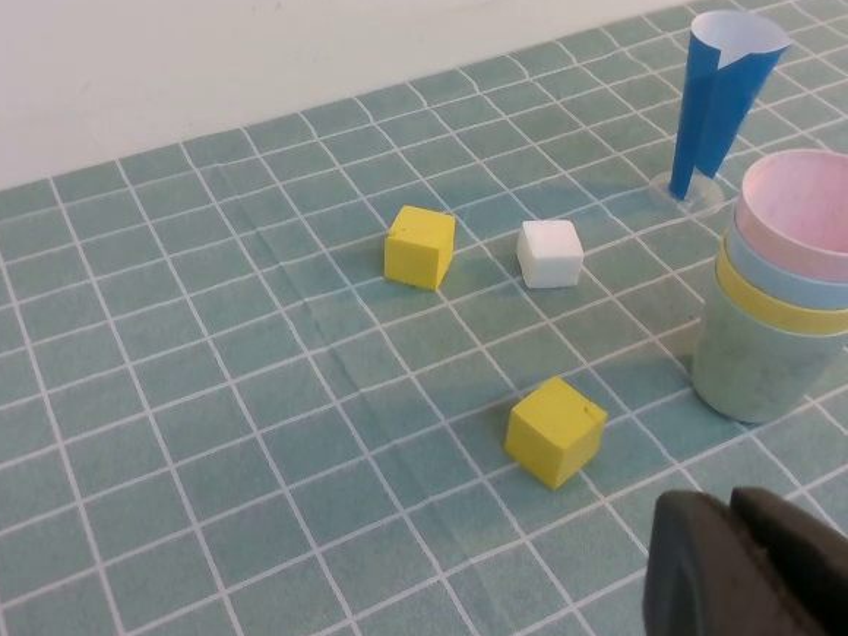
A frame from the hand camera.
Question: If you rotated this photo by 180 degrees, would the yellow cube at <557, 426> be the lower of the two, compared with the white cube at <550, 255>?
Answer: no

Question: Moving the yellow cube at <557, 426> away from the photo's centre by pushing: which side is the pusher on, right or left?
Answer: left

Question: If the yellow cup at <794, 319> started tipping sideways toward the yellow cube at <557, 426>, which side of the yellow cup at <794, 319>, left or right as the camera sees it, would need a brace?
Answer: left

Question: Turned a quarter turn counterclockwise, would the pink cup at <794, 192> sit above the white cube at <550, 255> in the picture?
Answer: yes

Question: To line the pink cup at <794, 192> up vertically with the white cube at <550, 255> in the picture, must the pink cup at <794, 192> slide to the right?
Answer: no

